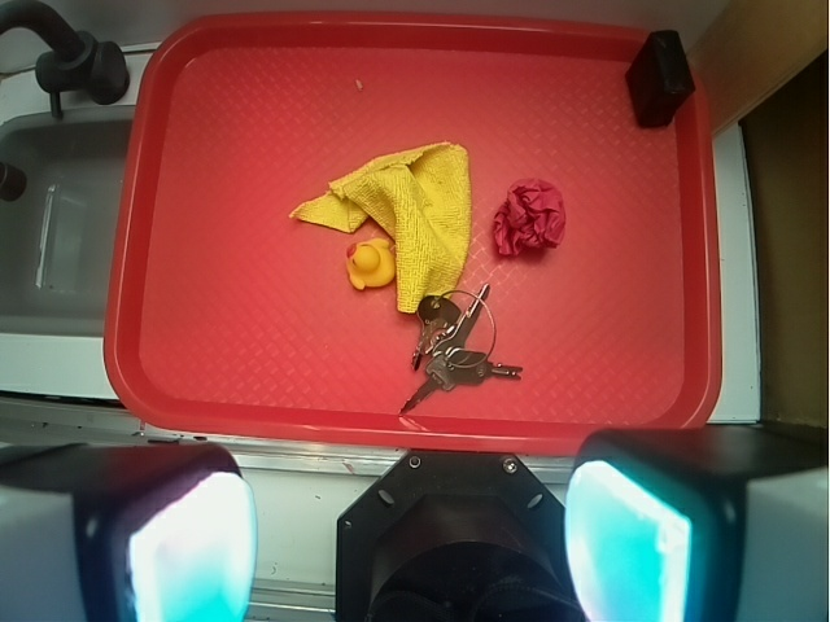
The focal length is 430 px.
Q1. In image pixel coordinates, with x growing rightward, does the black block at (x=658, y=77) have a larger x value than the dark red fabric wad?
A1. Yes.

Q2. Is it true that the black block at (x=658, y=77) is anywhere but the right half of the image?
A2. No.

